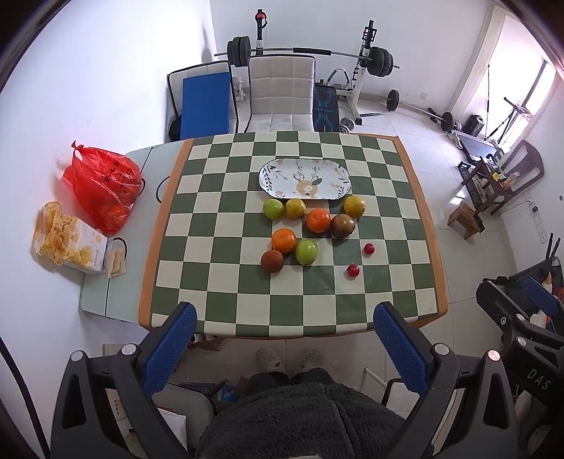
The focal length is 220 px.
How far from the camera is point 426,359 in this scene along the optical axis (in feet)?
0.205

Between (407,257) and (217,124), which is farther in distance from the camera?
(217,124)

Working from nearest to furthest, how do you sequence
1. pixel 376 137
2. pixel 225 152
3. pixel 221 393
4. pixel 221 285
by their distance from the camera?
pixel 221 285 < pixel 225 152 < pixel 376 137 < pixel 221 393

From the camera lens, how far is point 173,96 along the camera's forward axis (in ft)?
3.300

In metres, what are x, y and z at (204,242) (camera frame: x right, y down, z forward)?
(-0.214, 0.007, 0.556)

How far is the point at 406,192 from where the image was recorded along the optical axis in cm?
63.4

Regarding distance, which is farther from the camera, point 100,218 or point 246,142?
point 246,142

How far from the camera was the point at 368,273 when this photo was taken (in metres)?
0.526

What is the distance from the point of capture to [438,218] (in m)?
1.438

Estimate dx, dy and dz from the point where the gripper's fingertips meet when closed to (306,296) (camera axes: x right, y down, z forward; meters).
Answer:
(0.055, 0.099, 0.373)

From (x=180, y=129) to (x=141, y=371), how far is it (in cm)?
138.6

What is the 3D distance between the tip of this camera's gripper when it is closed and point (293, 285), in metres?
0.391

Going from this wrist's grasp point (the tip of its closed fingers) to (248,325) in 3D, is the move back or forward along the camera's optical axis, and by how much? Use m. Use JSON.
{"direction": "forward", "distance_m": 0.343}

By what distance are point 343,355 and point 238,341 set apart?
586mm

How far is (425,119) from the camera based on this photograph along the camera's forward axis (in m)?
2.057

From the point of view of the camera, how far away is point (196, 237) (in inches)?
22.11

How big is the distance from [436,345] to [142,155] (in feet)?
3.250

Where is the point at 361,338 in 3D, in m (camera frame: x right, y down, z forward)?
(0.441, 0.557, 1.085)

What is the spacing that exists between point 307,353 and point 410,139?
2206 millimetres

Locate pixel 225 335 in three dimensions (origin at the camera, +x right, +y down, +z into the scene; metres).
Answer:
(-0.140, 0.231, 0.473)

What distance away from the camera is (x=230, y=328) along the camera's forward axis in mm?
469

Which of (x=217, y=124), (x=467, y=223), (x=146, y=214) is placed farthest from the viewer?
(x=467, y=223)

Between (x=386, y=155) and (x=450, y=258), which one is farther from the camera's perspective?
(x=450, y=258)

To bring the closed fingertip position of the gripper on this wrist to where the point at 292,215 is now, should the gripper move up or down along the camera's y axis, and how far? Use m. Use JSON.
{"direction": "up", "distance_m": 0.098}

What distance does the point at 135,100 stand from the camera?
684 millimetres

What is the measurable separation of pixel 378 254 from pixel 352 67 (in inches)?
88.80

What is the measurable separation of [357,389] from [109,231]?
4.565 ft
